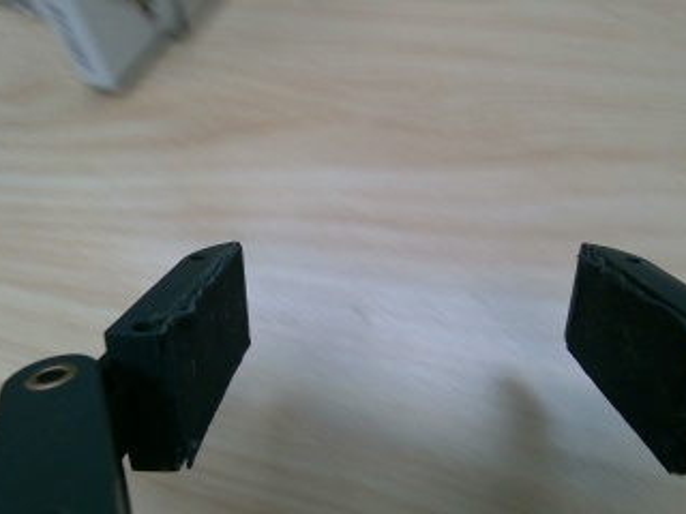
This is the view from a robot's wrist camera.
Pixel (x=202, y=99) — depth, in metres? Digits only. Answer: 0.178
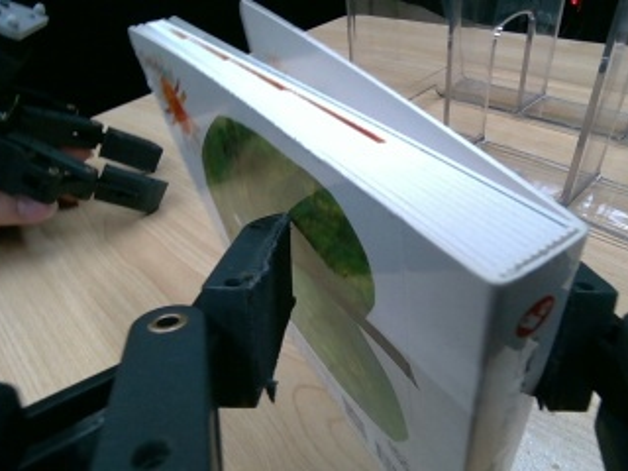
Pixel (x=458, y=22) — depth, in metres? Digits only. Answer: 0.219
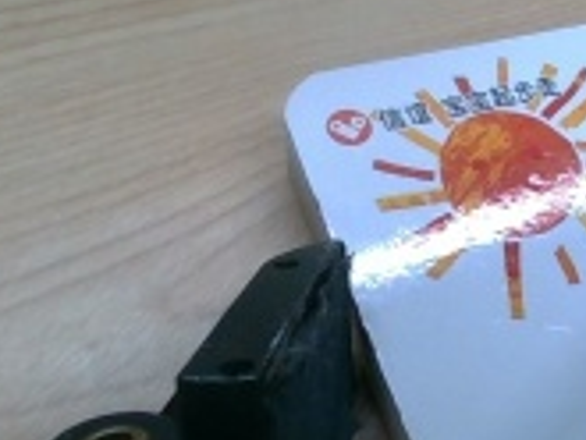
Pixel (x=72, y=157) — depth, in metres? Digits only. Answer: 0.132
